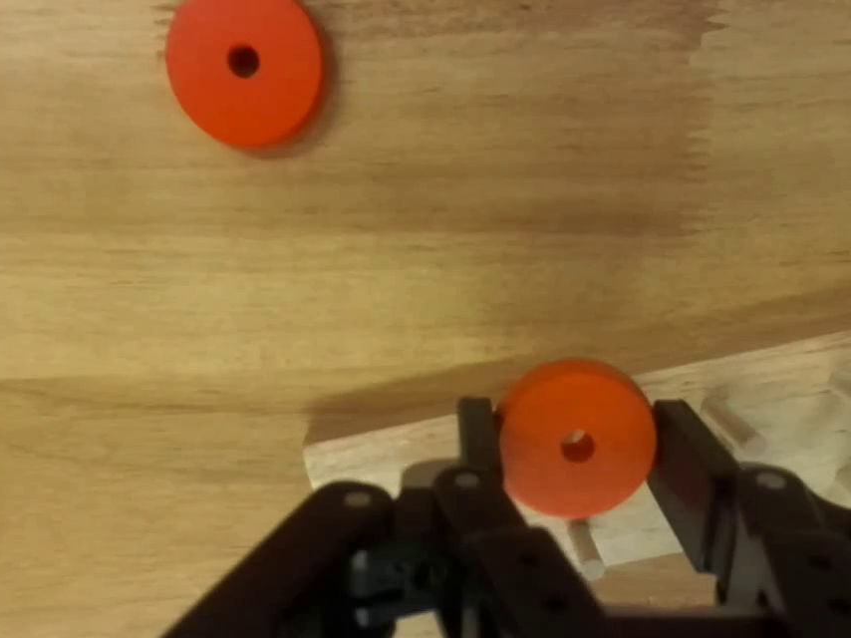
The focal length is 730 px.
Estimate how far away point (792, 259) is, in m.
0.19
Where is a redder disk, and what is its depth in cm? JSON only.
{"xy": [246, 104], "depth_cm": 16.7}
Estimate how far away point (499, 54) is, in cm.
17.4
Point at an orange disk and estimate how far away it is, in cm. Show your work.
Pixel: (551, 475)
Endpoints: (567, 360), (588, 516)
Apparent size = √((588 − 567)² + (516 − 360)²) = 157 px
True size ≈ 3.5 cm
Distance = focal length × true size / apparent size = 730 × 3.5 / 157 = 16.3 cm
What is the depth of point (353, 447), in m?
0.19
